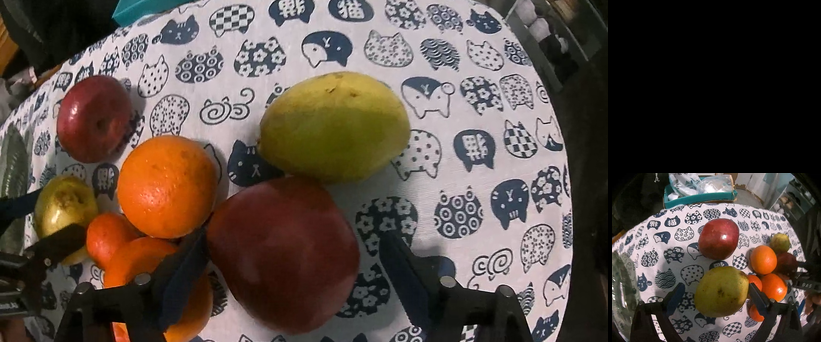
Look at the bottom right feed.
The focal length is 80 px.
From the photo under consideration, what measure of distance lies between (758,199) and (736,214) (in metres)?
1.546

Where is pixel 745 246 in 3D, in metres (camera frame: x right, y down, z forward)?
(0.068, -0.034, 0.177)

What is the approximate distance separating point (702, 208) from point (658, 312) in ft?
0.697

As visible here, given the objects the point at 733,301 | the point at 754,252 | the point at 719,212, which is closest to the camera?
the point at 733,301

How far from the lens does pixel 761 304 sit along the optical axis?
0.067 metres

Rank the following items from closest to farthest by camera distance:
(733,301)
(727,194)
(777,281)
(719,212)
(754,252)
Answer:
(733,301) < (777,281) < (754,252) < (719,212) < (727,194)

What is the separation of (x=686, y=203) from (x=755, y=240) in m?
0.294

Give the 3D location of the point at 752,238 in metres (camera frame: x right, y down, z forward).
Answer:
(0.094, -0.059, 0.189)

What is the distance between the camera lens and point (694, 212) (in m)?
0.163

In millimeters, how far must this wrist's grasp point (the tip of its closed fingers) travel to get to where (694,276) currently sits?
38

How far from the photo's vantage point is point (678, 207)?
157 millimetres

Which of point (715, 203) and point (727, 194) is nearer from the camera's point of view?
point (715, 203)

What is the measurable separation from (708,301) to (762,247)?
13.3 centimetres

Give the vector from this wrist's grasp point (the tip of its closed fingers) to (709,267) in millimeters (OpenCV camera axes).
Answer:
(-11, -22, 18)

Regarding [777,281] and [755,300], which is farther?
[777,281]

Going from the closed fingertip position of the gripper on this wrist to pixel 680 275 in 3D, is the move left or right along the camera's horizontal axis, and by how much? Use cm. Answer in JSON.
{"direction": "left", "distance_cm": 6.1}

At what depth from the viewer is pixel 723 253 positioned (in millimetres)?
112

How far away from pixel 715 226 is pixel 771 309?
12.0cm

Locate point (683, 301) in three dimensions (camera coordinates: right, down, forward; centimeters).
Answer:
(-5.4, 6.9, 11.5)

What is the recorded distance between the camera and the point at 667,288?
112 millimetres

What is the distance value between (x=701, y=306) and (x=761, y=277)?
12.7 cm

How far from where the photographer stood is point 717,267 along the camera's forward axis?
107mm

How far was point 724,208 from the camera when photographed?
0.177m

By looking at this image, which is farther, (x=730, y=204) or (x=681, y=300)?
(x=730, y=204)

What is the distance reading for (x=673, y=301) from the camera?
2.91 inches

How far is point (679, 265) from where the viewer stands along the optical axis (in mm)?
132

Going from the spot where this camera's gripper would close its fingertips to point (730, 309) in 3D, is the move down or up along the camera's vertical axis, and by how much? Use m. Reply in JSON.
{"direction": "down", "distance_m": 0.023}
